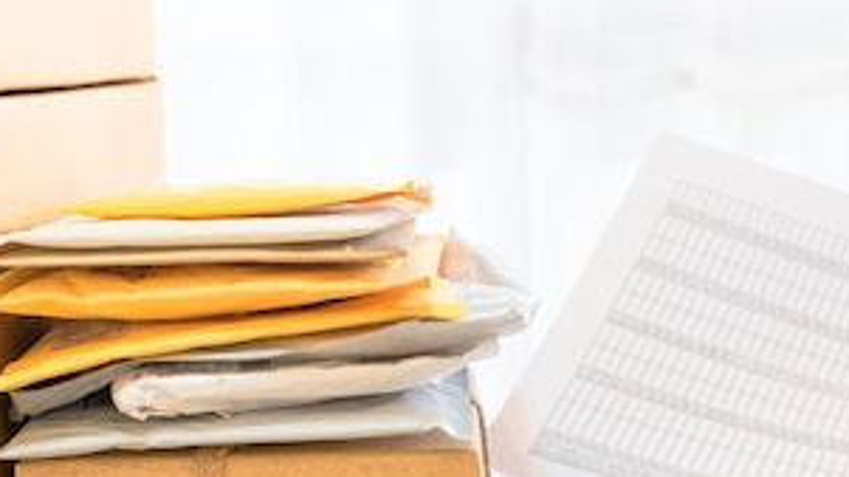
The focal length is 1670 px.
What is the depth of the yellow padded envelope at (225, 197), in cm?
63.2
